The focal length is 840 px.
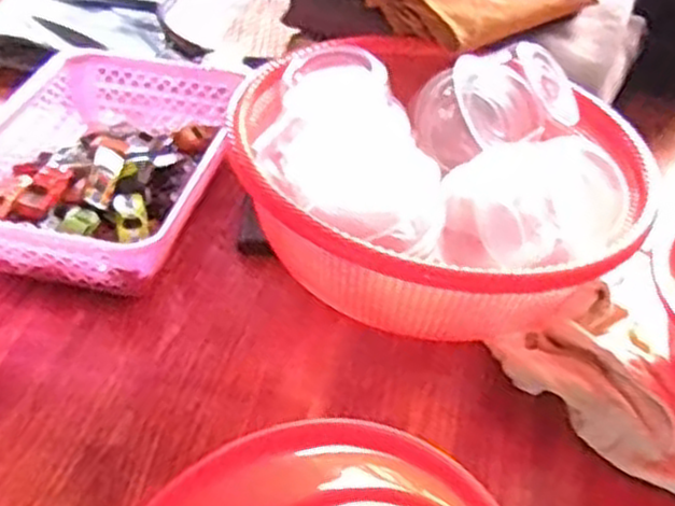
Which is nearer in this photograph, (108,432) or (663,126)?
(108,432)

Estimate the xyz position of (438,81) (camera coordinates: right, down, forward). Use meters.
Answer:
(0.091, -0.154, 0.755)

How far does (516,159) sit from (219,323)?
272 mm

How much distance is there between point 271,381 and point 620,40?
518 millimetres

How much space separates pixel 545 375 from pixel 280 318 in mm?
215

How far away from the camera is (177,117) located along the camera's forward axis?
88.7cm

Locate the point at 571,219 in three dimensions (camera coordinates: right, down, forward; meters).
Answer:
(0.183, -0.027, 0.658)

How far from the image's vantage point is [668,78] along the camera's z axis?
3.320 ft

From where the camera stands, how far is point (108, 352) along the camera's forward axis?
2.136ft

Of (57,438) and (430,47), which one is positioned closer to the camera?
(57,438)

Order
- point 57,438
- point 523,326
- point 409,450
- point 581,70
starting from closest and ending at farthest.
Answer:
point 409,450 < point 57,438 < point 523,326 < point 581,70

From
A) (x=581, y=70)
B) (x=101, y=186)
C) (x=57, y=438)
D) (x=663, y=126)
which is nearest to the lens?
(x=57, y=438)

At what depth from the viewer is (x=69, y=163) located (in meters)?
0.789

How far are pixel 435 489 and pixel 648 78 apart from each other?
761mm

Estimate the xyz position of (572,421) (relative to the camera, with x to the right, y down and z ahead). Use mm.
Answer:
(171, 123, 613)

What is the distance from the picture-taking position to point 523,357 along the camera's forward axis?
0.625 metres

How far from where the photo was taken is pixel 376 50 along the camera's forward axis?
797mm

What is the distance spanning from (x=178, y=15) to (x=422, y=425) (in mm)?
675

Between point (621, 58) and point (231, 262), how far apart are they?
17.85 inches

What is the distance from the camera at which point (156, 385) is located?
628mm

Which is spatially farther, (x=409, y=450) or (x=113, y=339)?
(x=113, y=339)

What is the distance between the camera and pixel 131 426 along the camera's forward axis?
0.598 m

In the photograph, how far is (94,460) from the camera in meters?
0.573
